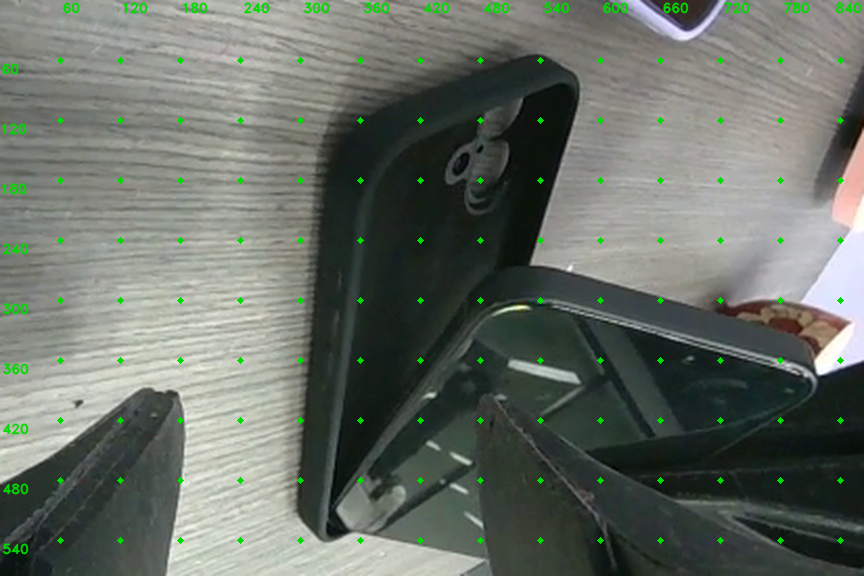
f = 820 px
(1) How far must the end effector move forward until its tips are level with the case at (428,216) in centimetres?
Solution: 6.7 cm
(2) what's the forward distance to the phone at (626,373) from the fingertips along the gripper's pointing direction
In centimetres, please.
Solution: 1.0 cm
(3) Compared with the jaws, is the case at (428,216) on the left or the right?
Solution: Right
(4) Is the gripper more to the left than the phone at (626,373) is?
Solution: Yes
